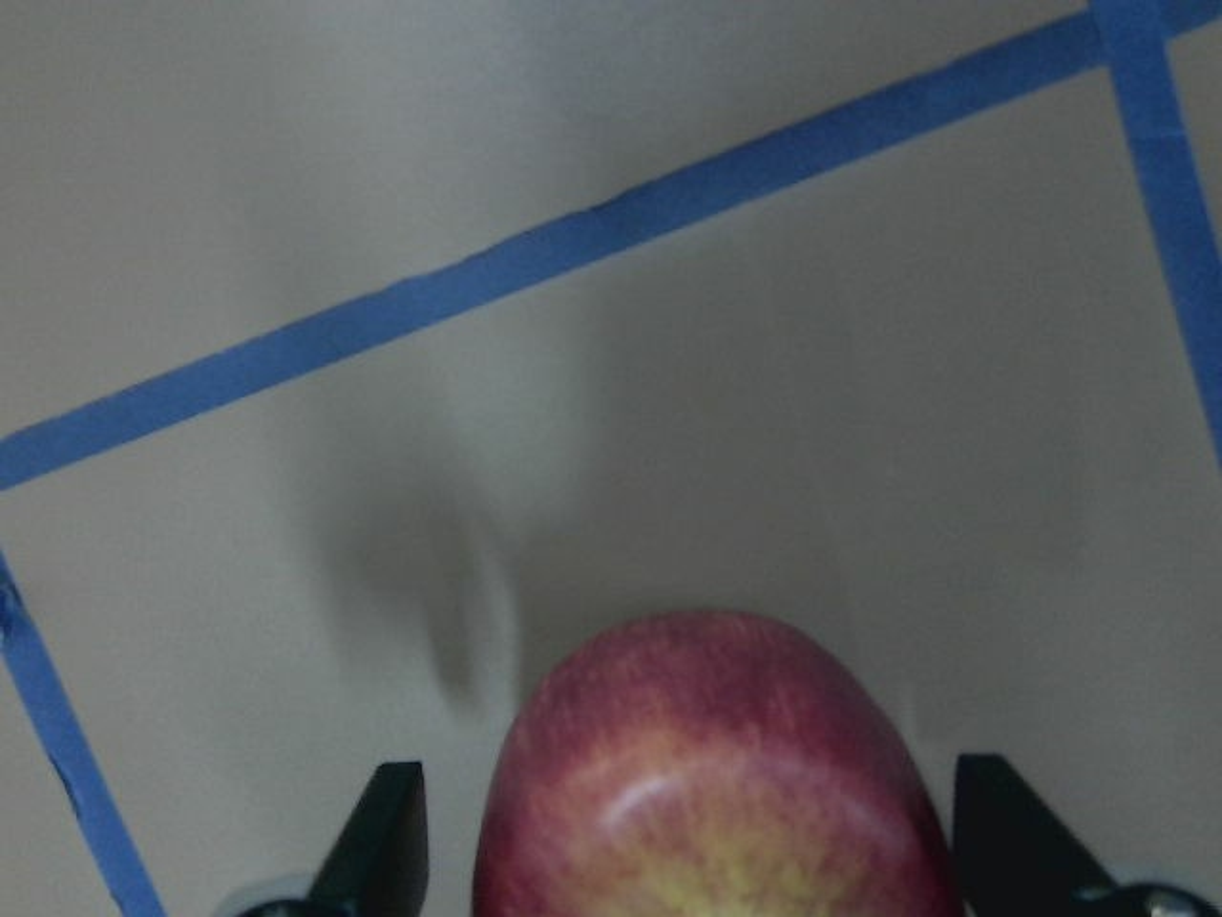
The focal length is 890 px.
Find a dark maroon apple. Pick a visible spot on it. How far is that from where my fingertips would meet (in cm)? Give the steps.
Where the fingertips would meet: pixel (684, 779), depth ≈ 16.0 cm
Dark maroon apple: pixel (701, 768), depth ≈ 13.1 cm
Forward = object depth - fingertip depth = 13.1 - 16.0 = -2.9 cm
Right of the fingertips ≈ 0.0 cm
Down from the fingertips ≈ -1.2 cm
Straight-line distance = √(forward² + right² + down²) = √((-2.9)² + 0.0² + (-1.2)²) = 3.1 cm
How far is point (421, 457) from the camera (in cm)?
16.2
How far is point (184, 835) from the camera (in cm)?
17.7
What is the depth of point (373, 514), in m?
0.164
